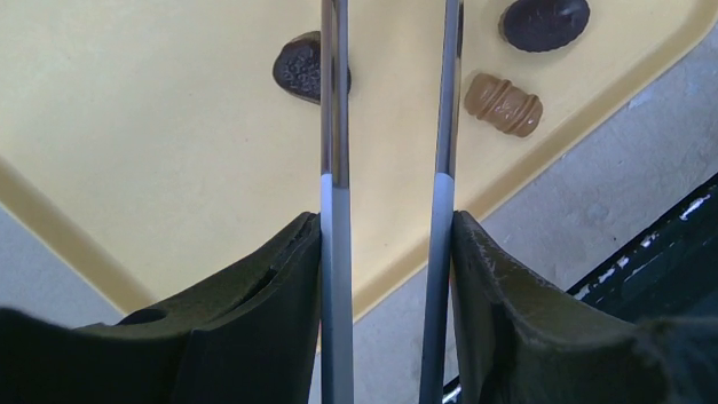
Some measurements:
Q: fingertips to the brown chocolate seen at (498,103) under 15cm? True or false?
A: True
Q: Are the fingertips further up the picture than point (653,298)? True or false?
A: True.
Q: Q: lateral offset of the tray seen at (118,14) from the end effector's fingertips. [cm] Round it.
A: About 12cm left.
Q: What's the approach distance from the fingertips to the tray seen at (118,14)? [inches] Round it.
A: Something like 4in.
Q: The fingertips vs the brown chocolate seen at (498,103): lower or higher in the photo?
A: In the photo, the fingertips appear lower than the brown chocolate seen at (498,103).
